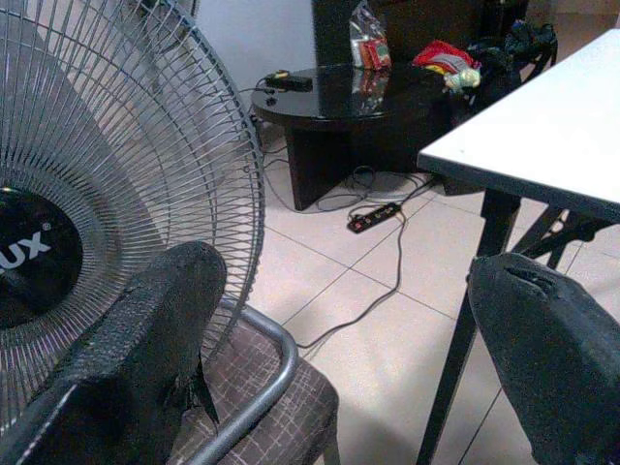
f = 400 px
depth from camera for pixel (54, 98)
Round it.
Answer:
0.24 m.
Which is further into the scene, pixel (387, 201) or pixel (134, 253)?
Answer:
Pixel (387, 201).
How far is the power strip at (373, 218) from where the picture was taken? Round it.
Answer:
1.30 m.
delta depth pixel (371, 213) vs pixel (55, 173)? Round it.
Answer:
1.07 m.
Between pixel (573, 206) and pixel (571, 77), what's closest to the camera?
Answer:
Pixel (573, 206).
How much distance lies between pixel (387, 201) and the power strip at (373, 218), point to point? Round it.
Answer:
0.12 m.
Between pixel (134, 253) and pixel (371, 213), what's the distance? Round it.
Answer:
1.07 m.
